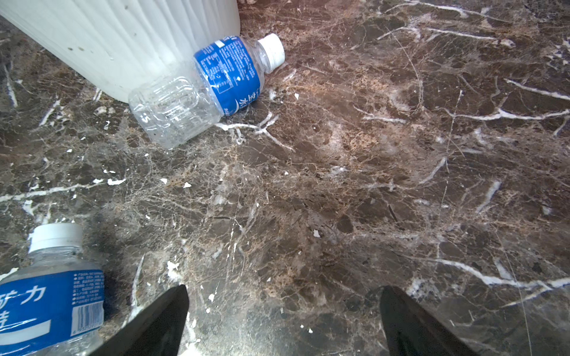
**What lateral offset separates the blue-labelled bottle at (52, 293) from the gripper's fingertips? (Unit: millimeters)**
Left: 170 mm

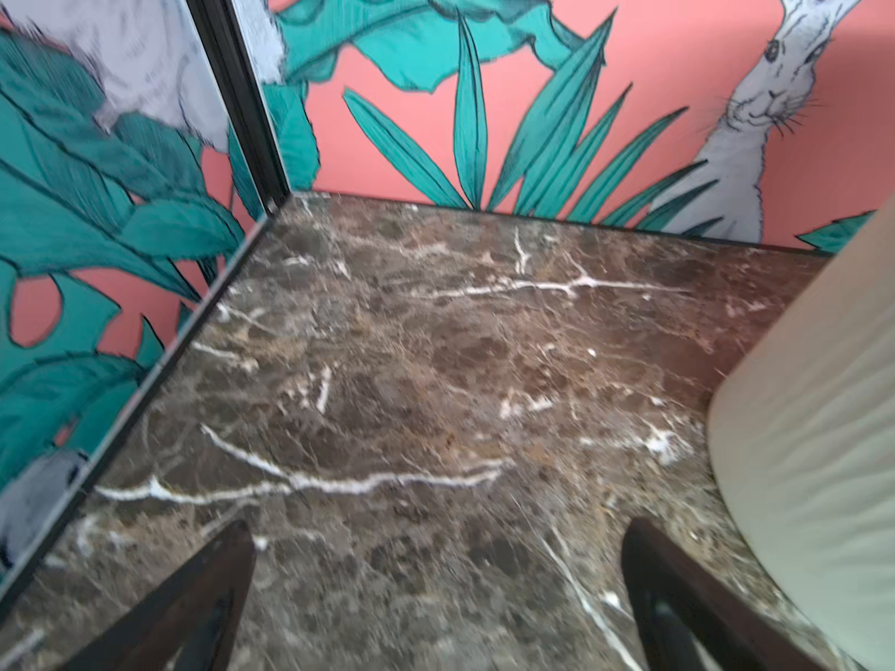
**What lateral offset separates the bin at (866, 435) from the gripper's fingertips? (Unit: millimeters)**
Right: 195 mm

